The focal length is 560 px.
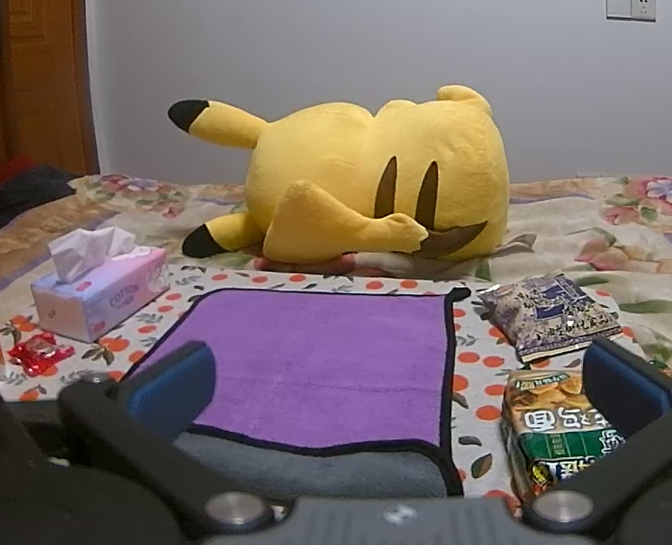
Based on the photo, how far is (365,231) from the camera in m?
0.705

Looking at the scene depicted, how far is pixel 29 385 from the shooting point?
482mm

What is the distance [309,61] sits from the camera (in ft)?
5.825

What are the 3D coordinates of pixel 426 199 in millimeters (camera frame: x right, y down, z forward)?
(119, -95, 723)

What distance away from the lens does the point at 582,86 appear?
157.6 centimetres

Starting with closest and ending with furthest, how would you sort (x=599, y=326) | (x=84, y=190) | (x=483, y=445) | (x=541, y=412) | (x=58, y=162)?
(x=541, y=412) → (x=483, y=445) → (x=599, y=326) → (x=84, y=190) → (x=58, y=162)

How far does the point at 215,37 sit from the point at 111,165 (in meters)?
0.703

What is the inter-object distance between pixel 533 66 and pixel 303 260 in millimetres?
1240

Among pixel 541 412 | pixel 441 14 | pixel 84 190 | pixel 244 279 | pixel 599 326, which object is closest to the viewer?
pixel 541 412

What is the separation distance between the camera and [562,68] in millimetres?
1573

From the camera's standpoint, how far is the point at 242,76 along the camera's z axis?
185.3 centimetres

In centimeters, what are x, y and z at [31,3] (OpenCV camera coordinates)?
(-111.1, -90.1, 159.0)

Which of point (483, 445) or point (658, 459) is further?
point (483, 445)

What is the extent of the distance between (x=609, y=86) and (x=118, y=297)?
1.588m

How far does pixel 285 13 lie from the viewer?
68.19 inches

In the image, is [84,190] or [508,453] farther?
[84,190]

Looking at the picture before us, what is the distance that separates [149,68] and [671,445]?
85.00 inches

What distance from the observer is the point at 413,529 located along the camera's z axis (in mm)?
55

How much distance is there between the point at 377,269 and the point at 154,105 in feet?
5.083

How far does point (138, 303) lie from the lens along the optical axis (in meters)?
0.632

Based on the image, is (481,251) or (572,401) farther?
(481,251)

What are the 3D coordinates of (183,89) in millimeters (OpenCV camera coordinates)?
(-575, -656, 1927)

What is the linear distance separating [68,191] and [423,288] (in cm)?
79.9
